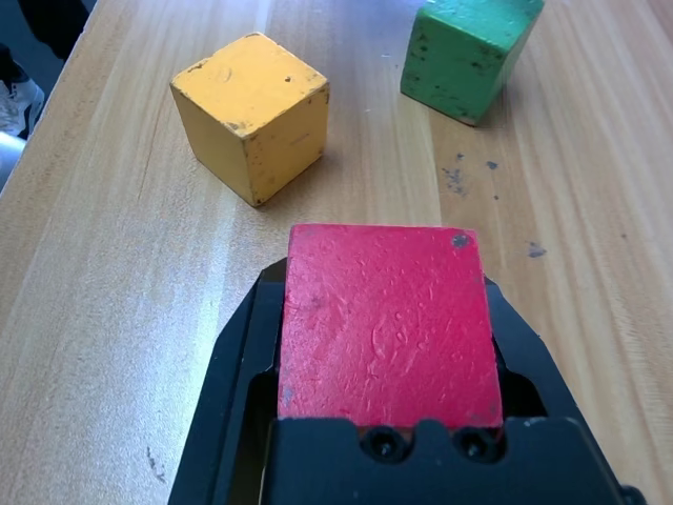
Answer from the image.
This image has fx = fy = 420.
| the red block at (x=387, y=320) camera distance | 0.081 m |
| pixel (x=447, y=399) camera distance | 0.074 m |
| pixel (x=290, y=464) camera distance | 0.055 m |
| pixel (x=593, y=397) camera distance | 0.132 m |
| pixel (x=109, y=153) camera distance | 0.171 m |
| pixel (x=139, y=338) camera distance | 0.136 m |
